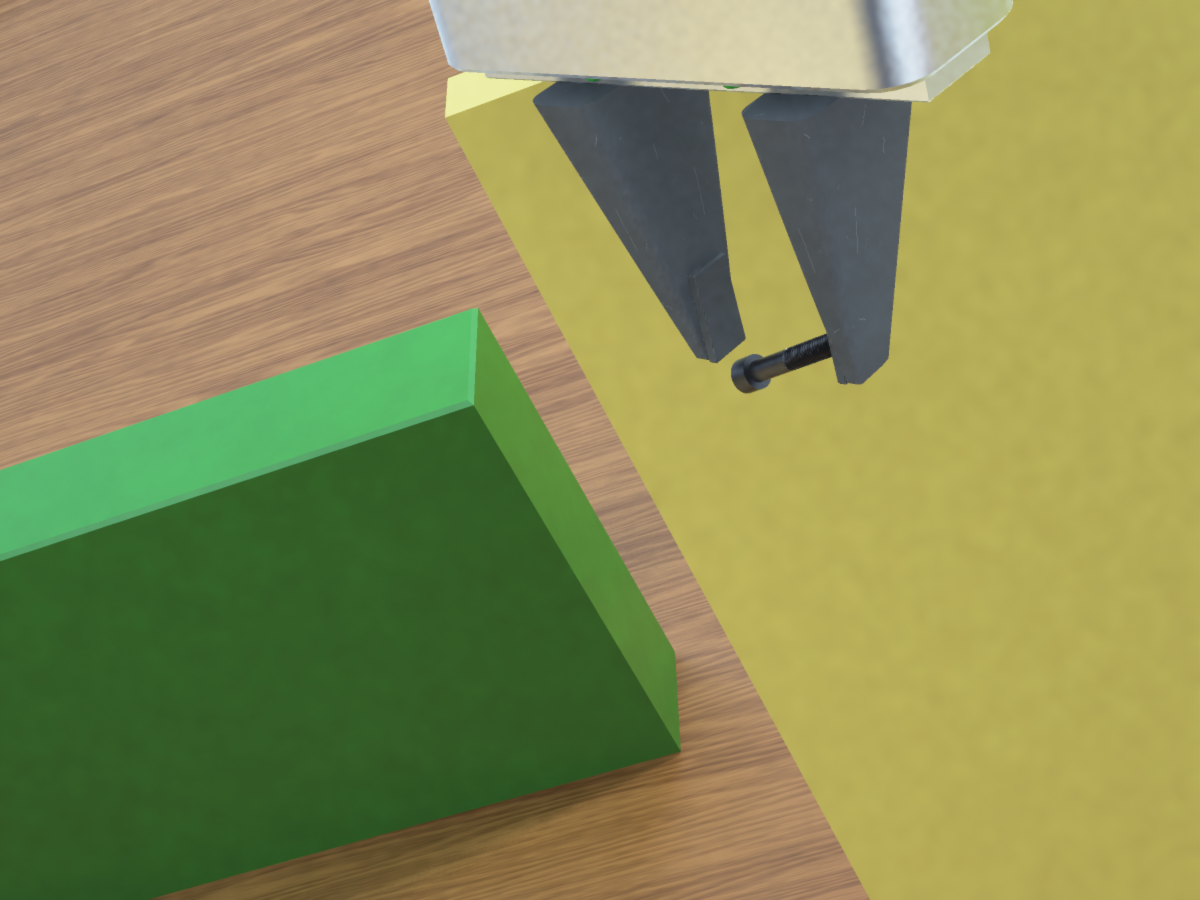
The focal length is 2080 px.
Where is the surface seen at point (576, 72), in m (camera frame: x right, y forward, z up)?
(-0.004, 0.398, 0.072)

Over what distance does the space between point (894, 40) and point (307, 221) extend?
2.694m

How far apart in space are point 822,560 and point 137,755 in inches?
56.02

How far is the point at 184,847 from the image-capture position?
2.078 metres

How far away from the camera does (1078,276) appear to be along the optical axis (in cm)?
60.6

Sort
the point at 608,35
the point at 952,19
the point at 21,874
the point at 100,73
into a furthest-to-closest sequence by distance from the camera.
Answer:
the point at 100,73 → the point at 21,874 → the point at 608,35 → the point at 952,19

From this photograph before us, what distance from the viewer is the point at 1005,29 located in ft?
1.808

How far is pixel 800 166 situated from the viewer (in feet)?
1.240

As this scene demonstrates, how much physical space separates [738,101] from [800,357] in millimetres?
155

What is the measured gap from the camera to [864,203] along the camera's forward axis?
395mm

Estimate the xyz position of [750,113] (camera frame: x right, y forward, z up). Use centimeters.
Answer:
(2.7, 37.9, 6.1)

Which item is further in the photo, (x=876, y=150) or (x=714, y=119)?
(x=714, y=119)

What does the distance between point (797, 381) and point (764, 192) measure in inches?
2.77

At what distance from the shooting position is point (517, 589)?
184.3 centimetres

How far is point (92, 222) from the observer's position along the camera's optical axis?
3247mm

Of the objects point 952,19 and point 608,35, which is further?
point 608,35

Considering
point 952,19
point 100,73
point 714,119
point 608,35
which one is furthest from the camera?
point 100,73

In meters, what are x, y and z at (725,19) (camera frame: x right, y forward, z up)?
(0.022, 0.367, 0.076)

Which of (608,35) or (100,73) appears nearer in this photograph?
(608,35)

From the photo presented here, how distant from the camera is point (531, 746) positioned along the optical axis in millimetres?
1984

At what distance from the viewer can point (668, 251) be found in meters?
0.428

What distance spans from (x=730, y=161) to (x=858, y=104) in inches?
7.79

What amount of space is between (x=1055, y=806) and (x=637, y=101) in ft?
1.437
